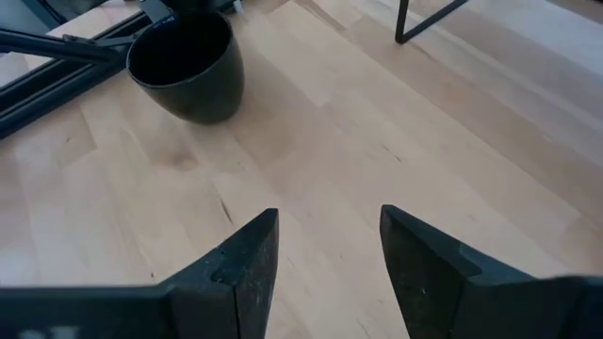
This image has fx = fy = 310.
Do we move right or left to line up with the black mug at (187, 68)?
left

Would the gripper still be short of the black mug at (187, 68) after advancing 40 cm in the direction it points?
Nope

Vertical offset of the black mug at (187, 68) w.r.t. gripper axis, end-effector frame. Answer in cm.
up 4.3

